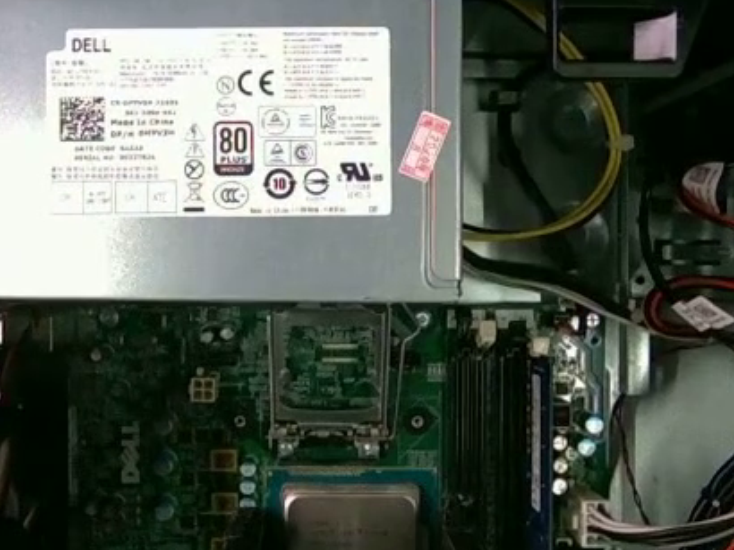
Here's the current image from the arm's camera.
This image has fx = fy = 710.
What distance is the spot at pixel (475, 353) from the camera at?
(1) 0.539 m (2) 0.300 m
2

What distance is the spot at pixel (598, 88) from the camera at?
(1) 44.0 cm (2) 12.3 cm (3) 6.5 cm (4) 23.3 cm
4

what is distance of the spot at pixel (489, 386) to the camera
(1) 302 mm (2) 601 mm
1

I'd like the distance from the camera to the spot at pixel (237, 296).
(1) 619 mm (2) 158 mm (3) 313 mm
2

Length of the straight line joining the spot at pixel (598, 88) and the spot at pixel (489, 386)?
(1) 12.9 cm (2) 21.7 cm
1

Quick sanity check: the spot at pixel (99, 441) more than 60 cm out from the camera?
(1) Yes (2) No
2

